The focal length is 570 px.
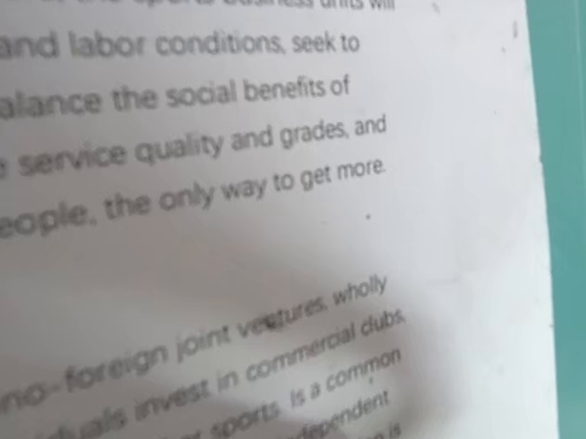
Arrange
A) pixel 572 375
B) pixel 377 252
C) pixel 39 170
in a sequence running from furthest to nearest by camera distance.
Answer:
pixel 572 375
pixel 377 252
pixel 39 170

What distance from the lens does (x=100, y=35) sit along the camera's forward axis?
7.7 cm

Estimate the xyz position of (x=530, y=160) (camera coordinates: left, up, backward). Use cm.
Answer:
(-4.9, 1.1, -10.9)

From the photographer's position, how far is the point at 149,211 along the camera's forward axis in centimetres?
8.1

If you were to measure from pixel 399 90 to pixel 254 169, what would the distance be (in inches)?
1.11

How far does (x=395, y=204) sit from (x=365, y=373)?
27 mm

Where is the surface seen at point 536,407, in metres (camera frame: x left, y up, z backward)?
(-0.052, -0.038, -0.117)

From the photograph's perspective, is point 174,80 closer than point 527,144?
Yes

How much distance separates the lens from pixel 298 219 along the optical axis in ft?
0.295

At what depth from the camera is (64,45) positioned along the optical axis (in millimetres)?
76

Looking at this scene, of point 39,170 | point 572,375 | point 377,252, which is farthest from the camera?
point 572,375

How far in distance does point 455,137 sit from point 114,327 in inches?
2.38

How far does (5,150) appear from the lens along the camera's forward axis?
0.075 meters

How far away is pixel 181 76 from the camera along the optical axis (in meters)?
0.082

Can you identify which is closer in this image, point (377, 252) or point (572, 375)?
point (377, 252)

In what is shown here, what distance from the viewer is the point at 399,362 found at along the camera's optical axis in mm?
100

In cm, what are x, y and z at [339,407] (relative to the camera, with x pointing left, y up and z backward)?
(-0.9, -2.8, -9.7)

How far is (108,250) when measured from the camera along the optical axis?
0.080 meters

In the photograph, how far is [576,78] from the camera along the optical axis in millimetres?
113

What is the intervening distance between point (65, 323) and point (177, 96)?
0.096 ft

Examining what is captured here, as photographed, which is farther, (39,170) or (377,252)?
(377,252)

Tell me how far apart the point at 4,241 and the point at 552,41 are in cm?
9.9

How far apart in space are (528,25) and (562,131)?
0.076 ft
